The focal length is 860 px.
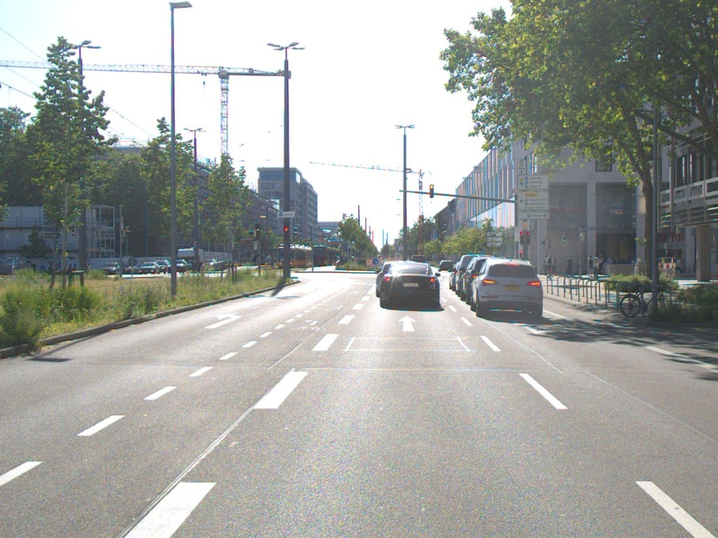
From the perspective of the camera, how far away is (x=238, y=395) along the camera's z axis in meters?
9.88

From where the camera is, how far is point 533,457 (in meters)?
6.75

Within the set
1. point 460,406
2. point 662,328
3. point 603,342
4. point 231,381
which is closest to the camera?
point 460,406

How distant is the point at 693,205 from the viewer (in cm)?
4518

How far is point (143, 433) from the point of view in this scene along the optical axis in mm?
7720

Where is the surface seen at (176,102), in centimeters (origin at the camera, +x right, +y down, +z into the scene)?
(-546, -478, 2624)

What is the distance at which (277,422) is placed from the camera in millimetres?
8225

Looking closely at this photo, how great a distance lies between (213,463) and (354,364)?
21.5 ft

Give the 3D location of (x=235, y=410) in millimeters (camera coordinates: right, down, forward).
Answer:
(-1244, 1378, 8878)

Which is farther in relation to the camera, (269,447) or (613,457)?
(269,447)

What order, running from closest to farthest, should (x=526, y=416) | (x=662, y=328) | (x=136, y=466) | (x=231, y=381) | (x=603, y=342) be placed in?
(x=136, y=466) → (x=526, y=416) → (x=231, y=381) → (x=603, y=342) → (x=662, y=328)

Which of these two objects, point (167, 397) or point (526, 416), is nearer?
point (526, 416)

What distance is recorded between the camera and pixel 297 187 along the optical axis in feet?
183

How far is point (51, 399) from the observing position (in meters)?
9.57

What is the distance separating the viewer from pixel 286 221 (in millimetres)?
55788

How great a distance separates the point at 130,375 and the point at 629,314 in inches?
685

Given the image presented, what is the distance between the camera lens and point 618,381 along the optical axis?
11.2 meters

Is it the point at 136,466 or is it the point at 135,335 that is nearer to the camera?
the point at 136,466

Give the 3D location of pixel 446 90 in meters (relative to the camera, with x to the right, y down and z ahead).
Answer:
(3.43, -6.65, 33.38)

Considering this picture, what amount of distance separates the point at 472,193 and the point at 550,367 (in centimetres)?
4332

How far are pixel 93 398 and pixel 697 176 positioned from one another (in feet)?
148

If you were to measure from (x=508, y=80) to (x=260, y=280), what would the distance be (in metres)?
16.1

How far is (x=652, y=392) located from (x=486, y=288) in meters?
14.0
